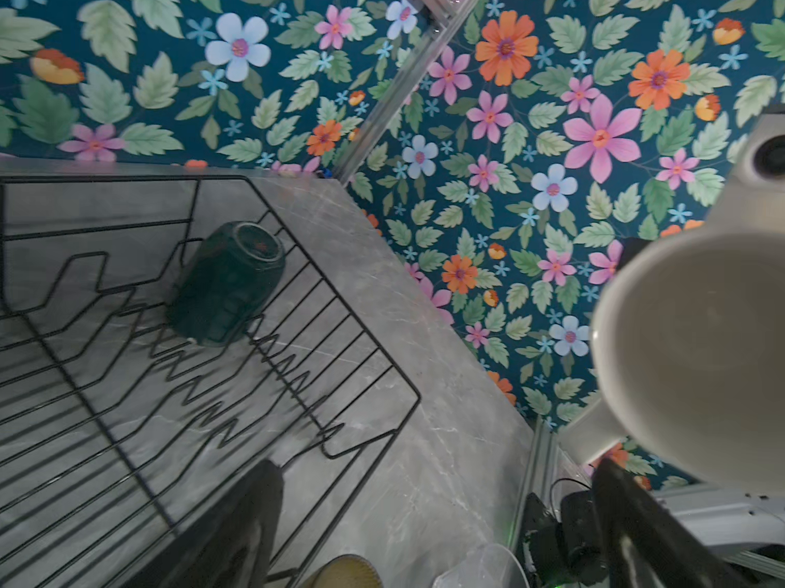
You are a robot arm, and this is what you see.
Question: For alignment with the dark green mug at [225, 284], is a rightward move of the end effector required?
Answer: No

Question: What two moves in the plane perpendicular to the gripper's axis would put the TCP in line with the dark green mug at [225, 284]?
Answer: To center the dark green mug at [225, 284] on the tool axis, the gripper moves 20.3cm left and 6.1cm down.

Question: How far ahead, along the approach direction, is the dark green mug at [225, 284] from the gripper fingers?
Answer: The along-axis distance from the fingertips to the dark green mug at [225, 284] works out to 22.4cm.

